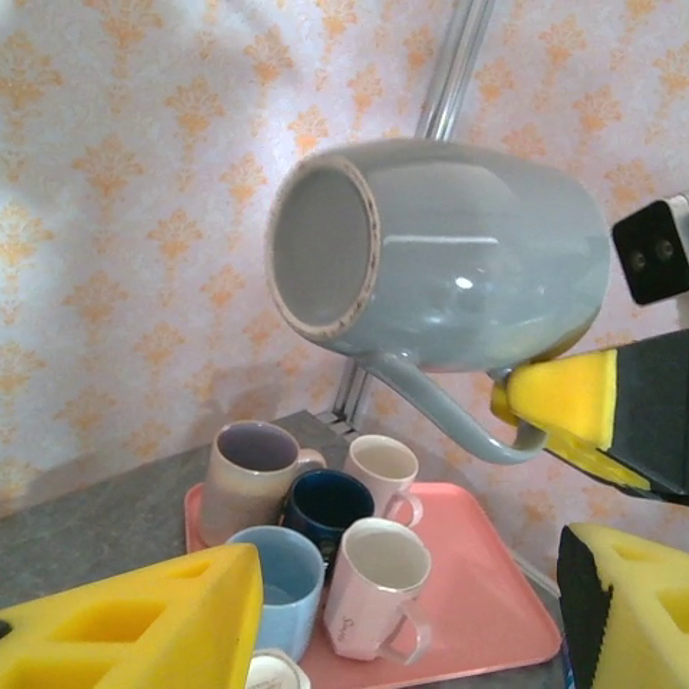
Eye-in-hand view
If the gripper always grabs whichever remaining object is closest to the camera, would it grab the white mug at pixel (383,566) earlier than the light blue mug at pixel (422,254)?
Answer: no
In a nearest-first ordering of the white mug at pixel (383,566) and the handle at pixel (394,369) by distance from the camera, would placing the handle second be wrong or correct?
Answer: wrong
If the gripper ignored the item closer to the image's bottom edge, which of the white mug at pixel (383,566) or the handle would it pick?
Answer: the handle
